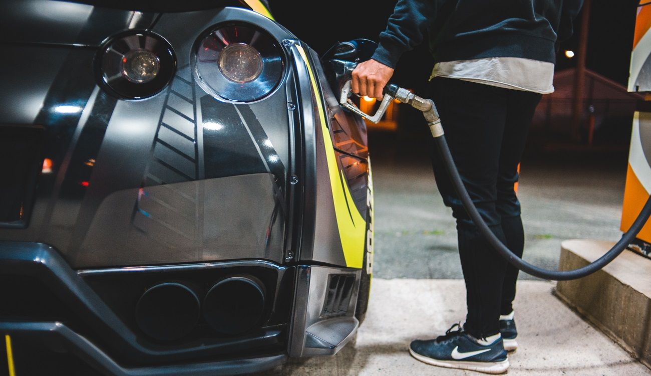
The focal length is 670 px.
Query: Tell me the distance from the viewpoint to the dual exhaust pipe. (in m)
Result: Its depth is about 1.40 meters.
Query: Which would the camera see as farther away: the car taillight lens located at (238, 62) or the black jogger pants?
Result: The black jogger pants is the farther one.
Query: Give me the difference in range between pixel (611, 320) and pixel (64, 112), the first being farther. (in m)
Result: Approximately 0.63 meters.
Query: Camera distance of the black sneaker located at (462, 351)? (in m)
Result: Looks like 1.84 meters.
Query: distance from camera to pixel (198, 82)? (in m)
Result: Pixel (198, 82) sits about 1.43 meters away.
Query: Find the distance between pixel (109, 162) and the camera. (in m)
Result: It's 1.38 meters away.
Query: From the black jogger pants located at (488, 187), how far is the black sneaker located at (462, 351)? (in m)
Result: Somewhere around 0.46 meters.
